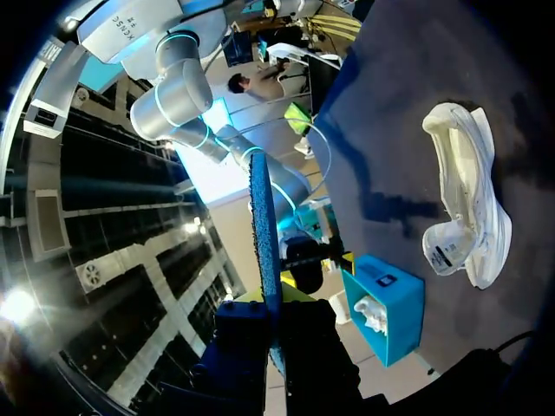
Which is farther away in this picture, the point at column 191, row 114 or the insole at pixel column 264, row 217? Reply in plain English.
Between the point at column 191, row 114 and the insole at pixel column 264, row 217, the more distant from the lens is the point at column 191, row 114.
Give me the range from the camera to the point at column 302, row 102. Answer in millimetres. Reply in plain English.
Seen from the camera, the point at column 302, row 102 lies at a depth of 1813mm.
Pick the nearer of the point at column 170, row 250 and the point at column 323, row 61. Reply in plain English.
Of the two, the point at column 170, row 250 and the point at column 323, row 61, the one nearest the camera is the point at column 323, row 61.
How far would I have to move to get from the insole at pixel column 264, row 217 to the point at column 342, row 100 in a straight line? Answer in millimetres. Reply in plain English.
As the crow flies, the insole at pixel column 264, row 217 to the point at column 342, row 100 is 588mm.
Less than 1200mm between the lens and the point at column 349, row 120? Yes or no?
Yes.
